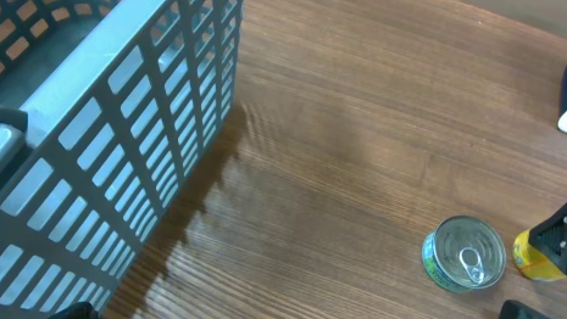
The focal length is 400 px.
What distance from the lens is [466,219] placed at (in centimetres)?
39.6

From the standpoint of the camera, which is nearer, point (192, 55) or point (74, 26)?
point (192, 55)

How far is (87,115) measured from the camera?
0.621 feet

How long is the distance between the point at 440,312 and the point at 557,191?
218 millimetres

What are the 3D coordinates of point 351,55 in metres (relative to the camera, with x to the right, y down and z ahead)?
(0.092, -0.139, 0.535)

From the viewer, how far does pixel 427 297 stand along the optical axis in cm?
38.8

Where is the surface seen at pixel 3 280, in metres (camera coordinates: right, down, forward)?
(-0.130, 0.057, 0.184)

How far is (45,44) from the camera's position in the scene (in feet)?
1.508

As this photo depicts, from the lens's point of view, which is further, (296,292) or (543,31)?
(543,31)

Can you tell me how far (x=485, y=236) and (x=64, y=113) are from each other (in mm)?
386

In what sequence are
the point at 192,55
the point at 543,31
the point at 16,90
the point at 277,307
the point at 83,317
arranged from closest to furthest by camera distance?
the point at 83,317 → the point at 192,55 → the point at 277,307 → the point at 16,90 → the point at 543,31

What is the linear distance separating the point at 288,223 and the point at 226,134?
129mm

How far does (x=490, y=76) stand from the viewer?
532 millimetres

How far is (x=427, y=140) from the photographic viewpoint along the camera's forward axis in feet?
1.567

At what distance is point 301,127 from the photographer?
47.6 centimetres

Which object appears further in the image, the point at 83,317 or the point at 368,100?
the point at 368,100

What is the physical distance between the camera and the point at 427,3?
591 mm

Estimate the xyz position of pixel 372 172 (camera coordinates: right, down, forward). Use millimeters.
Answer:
(103, 15, 453)

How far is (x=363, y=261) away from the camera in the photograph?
0.403m

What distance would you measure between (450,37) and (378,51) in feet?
0.374

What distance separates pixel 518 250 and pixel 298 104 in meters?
0.296

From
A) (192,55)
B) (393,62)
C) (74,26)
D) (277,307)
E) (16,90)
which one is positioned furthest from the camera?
(393,62)

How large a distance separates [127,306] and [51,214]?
210 mm
